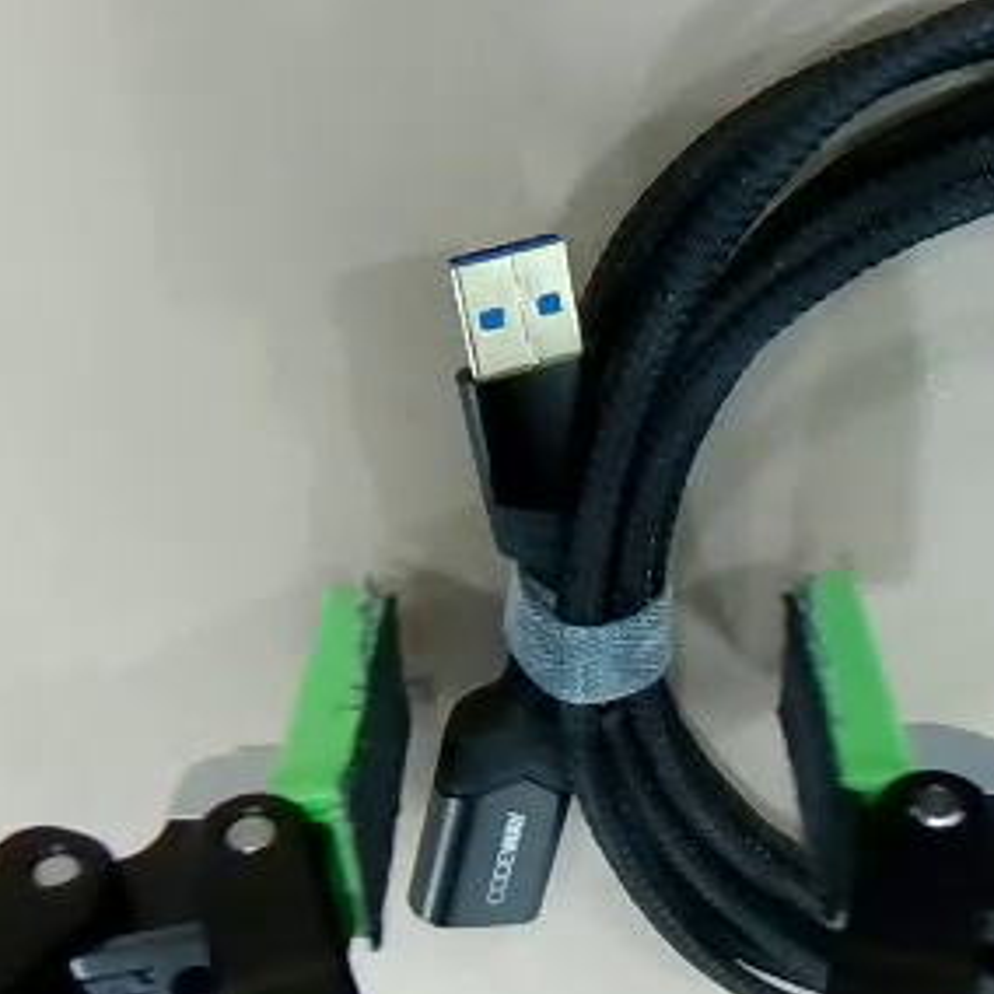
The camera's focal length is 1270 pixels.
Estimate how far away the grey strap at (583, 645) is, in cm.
14.4
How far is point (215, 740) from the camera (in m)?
0.161
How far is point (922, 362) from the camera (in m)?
0.145
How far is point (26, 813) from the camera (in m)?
0.165
